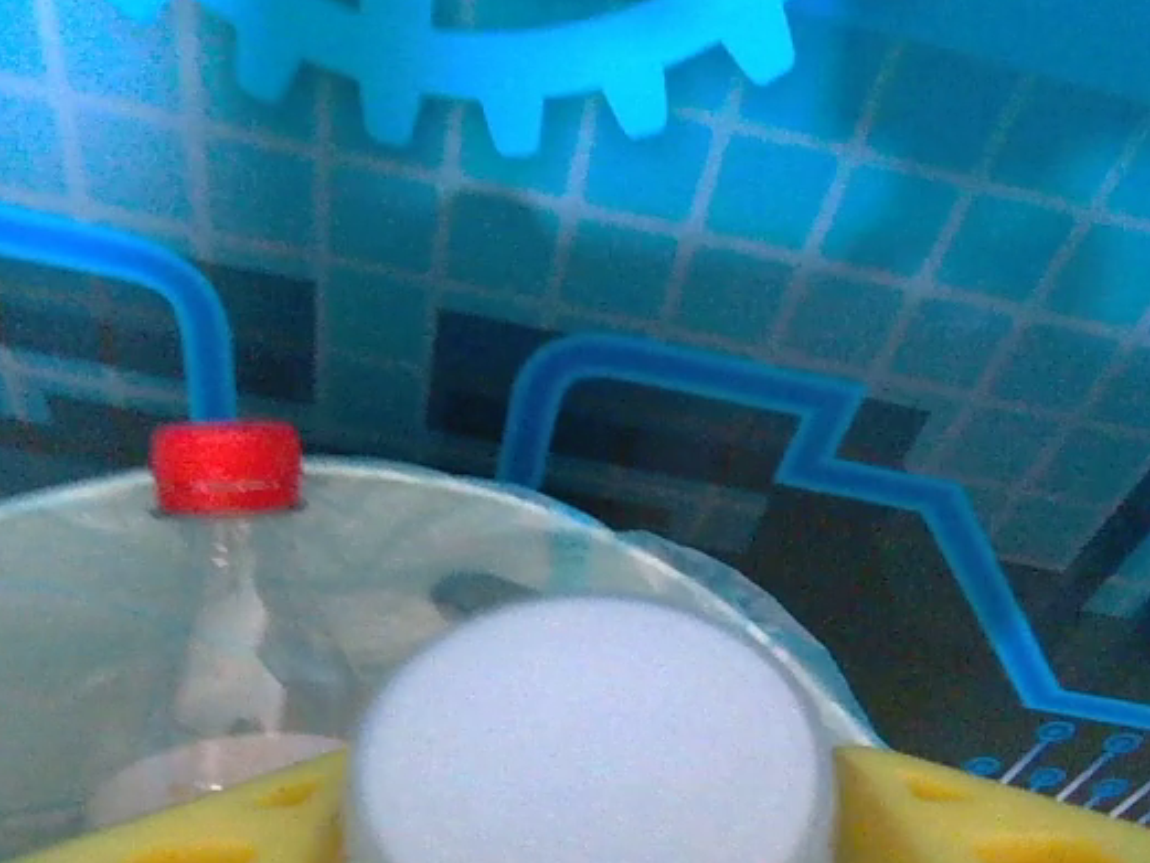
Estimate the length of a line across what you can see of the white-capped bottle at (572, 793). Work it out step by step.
Real size ≈ 4.0 cm
Edge pixels: (347, 793), (835, 793)
Size in pixels = 835 - 347 = 488 px
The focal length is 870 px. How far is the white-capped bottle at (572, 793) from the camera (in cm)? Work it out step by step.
Distance from the camera = focal length * real size / size in pixels = 870 * 4.0 / 488 = 7.1 cm
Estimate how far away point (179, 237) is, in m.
0.273
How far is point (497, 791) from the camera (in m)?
0.068
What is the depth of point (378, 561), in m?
0.220
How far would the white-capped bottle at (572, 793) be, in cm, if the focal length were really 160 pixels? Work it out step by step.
Distance from the camera = focal length * real size / size in pixels = 160 * 4.0 / 488 = 1.3 cm
